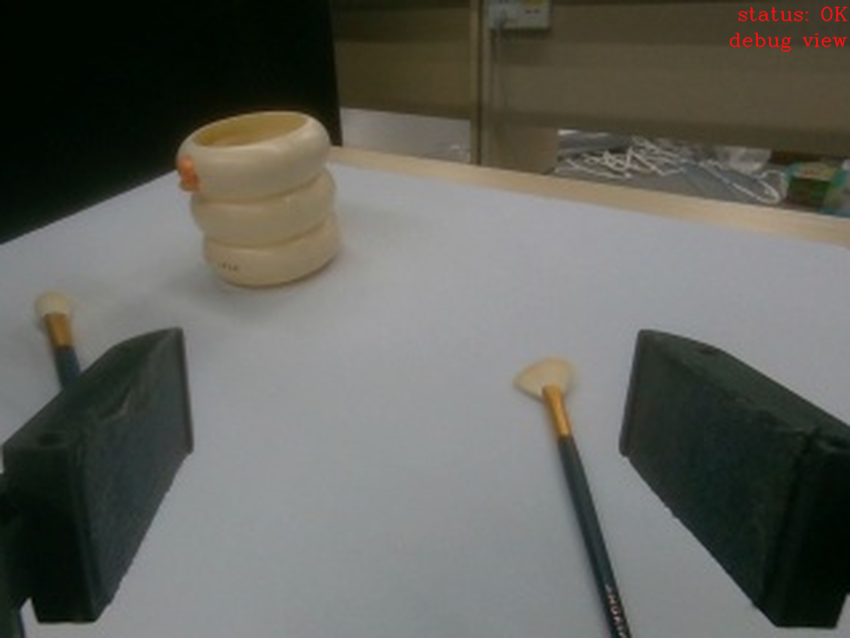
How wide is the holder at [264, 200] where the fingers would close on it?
approximately 0.094 m
